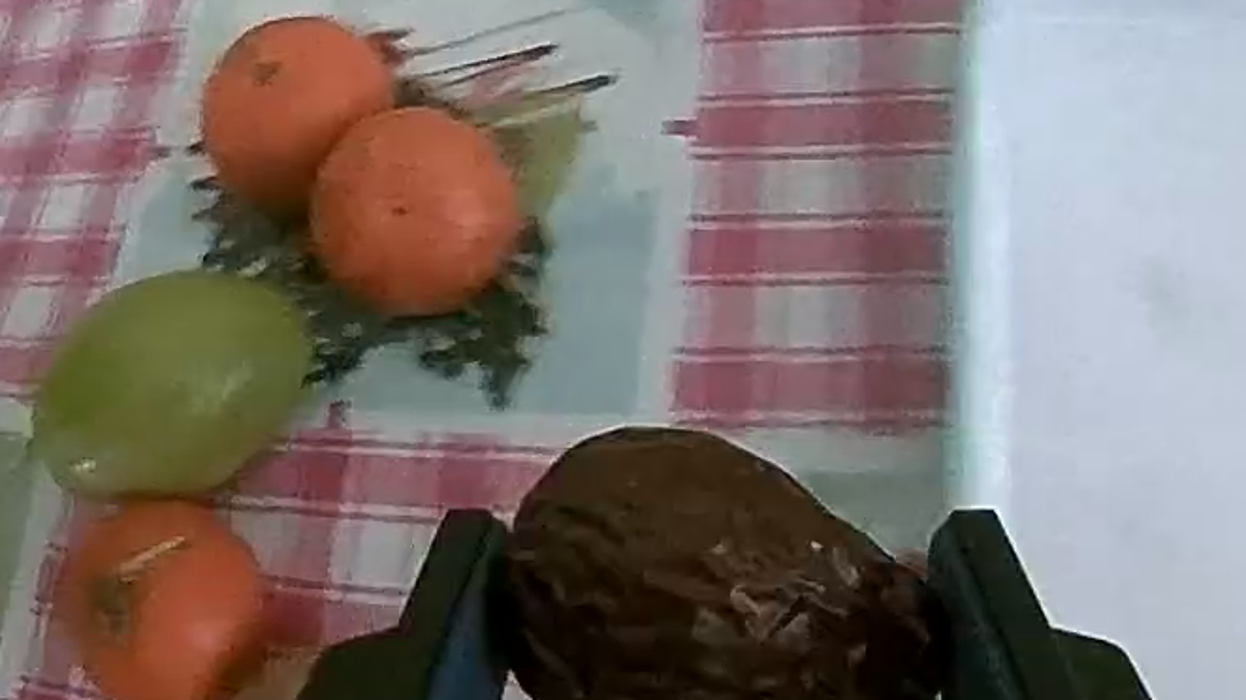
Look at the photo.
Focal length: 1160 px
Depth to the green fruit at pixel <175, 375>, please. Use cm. 17 cm
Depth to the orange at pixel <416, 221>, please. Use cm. 18 cm
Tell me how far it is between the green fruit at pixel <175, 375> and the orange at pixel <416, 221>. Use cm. 5 cm
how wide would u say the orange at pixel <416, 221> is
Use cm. 4 cm
